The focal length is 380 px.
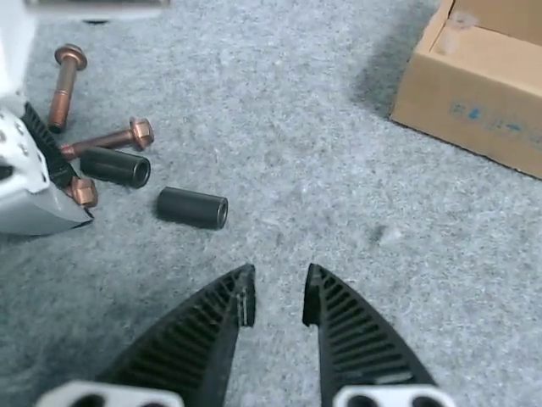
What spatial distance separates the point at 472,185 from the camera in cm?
23.2

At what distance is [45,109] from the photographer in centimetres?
25.5

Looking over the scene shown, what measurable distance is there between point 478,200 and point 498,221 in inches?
0.64

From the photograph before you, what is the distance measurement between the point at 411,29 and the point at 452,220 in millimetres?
192

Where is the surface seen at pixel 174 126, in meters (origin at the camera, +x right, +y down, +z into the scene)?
(-0.070, -0.051, 0.251)

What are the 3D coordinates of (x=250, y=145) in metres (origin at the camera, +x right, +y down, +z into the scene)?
(-0.020, -0.037, 0.243)

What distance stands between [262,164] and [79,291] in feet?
0.390

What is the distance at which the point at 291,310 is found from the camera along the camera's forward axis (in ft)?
0.601

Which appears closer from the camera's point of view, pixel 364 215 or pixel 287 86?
pixel 364 215

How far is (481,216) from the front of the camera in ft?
0.718

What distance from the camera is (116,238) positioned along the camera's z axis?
202mm

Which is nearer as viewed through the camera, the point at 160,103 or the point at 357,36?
the point at 160,103

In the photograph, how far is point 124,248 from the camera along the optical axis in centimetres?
19.9

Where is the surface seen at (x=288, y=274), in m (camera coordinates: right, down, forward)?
(0.003, 0.036, 0.194)

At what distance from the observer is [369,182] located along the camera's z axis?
23.0cm

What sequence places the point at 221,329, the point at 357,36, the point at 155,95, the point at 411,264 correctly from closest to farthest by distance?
the point at 221,329, the point at 411,264, the point at 155,95, the point at 357,36

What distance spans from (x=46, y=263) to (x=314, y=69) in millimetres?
217

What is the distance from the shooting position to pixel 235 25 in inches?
12.60

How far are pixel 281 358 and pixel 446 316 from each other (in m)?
0.082

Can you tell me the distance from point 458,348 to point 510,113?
0.436 ft

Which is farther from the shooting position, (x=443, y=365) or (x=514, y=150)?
(x=514, y=150)

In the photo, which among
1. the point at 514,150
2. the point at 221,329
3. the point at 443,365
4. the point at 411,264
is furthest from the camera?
the point at 514,150

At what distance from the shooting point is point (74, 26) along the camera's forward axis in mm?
311
